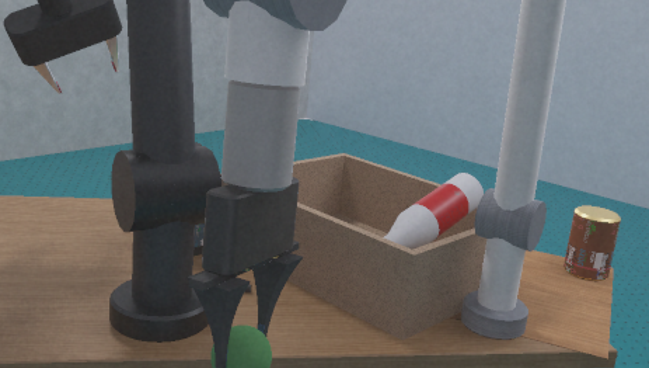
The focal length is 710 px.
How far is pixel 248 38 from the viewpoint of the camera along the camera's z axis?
0.432 meters

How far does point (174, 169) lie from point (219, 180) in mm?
56

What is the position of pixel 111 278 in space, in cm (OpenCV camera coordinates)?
(-30.7, 13.6, 102.8)

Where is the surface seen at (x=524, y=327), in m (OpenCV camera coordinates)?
(0.274, 0.196, 0.969)

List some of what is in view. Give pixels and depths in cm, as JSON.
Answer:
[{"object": "bottle", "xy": [436, 212], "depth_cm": 102.8}, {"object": "ball", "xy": [244, 357], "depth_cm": 48.3}, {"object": "can", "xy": [592, 243], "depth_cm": 116.0}]

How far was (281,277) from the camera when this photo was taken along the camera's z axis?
0.507 meters

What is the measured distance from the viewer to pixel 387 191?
50.65 inches

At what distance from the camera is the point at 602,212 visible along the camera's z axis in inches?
46.49

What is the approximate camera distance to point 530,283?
1150 mm

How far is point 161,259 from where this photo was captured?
2.838 ft

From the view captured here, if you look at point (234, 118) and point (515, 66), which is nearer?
point (234, 118)

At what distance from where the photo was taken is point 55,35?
3.391 ft

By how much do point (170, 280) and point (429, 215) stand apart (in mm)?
377

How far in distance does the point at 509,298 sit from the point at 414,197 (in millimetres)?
331

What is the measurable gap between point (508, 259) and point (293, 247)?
1.610ft

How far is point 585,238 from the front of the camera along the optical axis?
1165 millimetres
